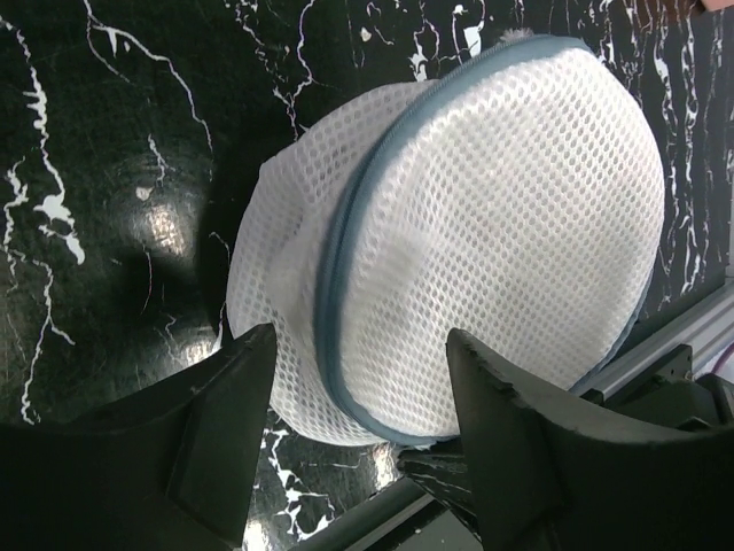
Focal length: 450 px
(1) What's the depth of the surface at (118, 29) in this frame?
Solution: 169 mm
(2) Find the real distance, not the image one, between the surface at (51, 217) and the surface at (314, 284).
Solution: 105 mm
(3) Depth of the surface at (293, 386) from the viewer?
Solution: 177 mm
